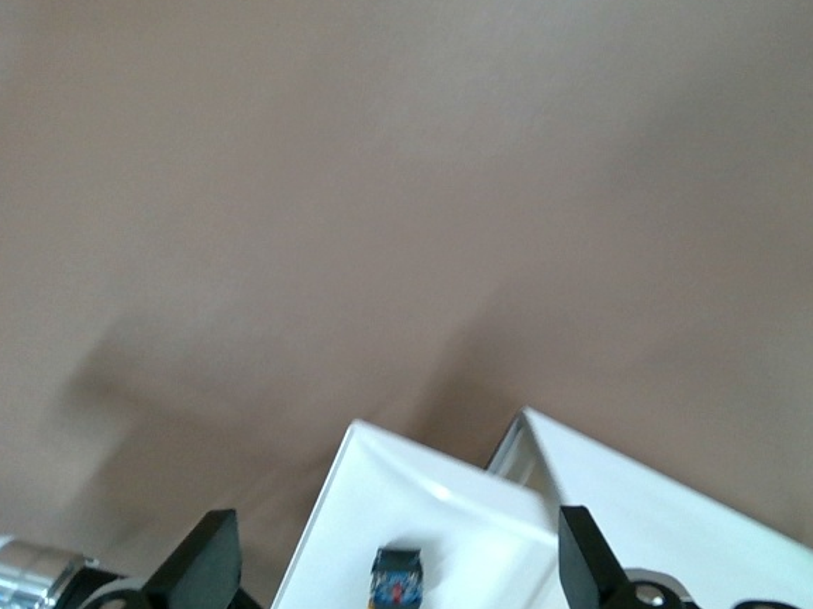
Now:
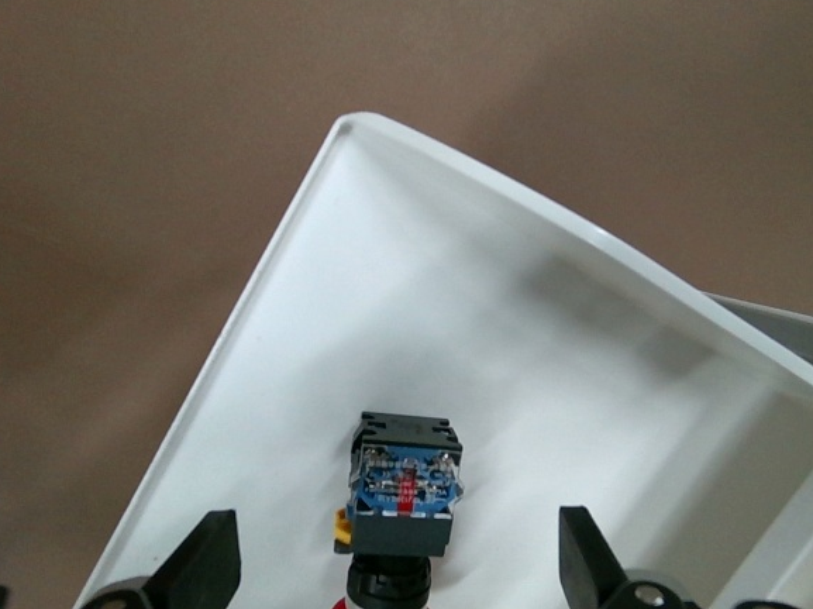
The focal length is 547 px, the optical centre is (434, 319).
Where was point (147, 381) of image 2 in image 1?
[273, 504]
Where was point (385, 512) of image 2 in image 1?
[387, 601]
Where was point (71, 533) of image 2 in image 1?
hidden
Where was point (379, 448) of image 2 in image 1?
[382, 572]
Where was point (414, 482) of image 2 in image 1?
[400, 587]
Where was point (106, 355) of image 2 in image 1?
[249, 491]
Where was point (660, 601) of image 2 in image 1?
on the gripper
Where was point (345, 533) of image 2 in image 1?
out of view
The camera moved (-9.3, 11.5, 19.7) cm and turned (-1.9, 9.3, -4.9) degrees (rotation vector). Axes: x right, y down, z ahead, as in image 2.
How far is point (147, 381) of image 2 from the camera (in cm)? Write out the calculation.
Same point in image 1: (273, 504)
Lens distortion: small
Corrected for the turn = (273, 504) rotated by (1.9, -9.3, 4.9) degrees = (157, 476)
Disparity in y = 476 − 381 = 95 px
Pixels from centre = 476 − 319 = 157 px
Depth = (focal length × move down − pixels from centre × move ahead) ÷ disparity = (547 × 11.5 − 157 × 19.7) ÷ 95 = (6290.5 − 3092.9) ÷ 95 = 3197.6 ÷ 95 = 33.7 cm
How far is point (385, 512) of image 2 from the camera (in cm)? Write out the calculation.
Same point in image 1: (387, 601)
Lens distortion: small
Corrected for the turn = (387, 601) rotated by (1.9, -9.3, 4.9) degrees = (273, 578)
Disparity in x = 273 − 385 = -112 px
Pixels from centre = 273 − 434 = -161 px
Depth = (focal length × move right − pixels from centre × move ahead) ÷ disparity = (547 × (-9.3) − (-161) × 19.7) ÷ (-112) = (-5087.1 − (-3171.7)) ÷ (-112) = -1915.4 ÷ (-112) = 17.1 cm
